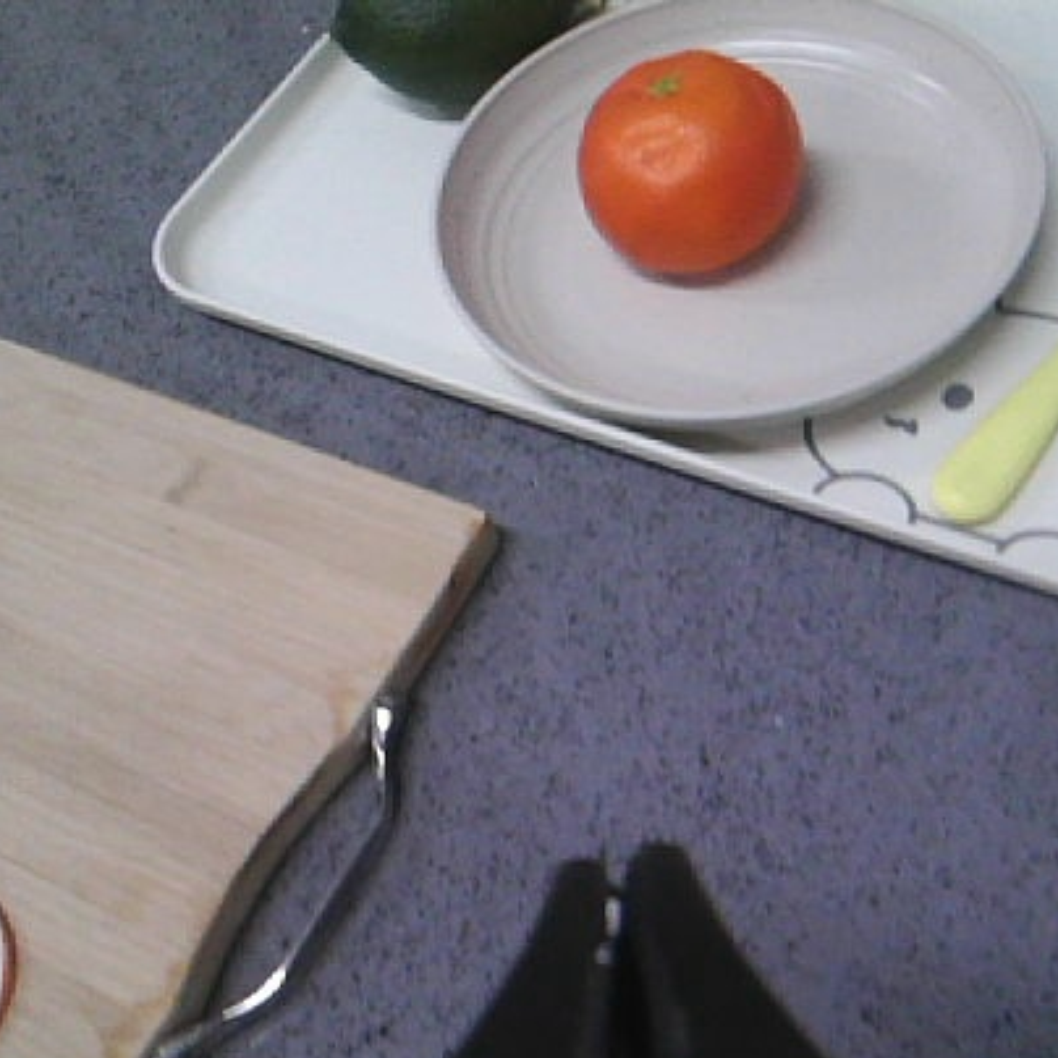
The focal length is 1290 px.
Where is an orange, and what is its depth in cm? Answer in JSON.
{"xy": [692, 155], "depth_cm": 38.6}
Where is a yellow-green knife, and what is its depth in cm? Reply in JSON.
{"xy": [991, 464], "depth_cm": 37.3}
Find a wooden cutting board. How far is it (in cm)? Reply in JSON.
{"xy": [100, 621], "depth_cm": 38.3}
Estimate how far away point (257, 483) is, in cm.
40.1
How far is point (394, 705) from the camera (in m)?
0.360
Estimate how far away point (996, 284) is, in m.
0.390
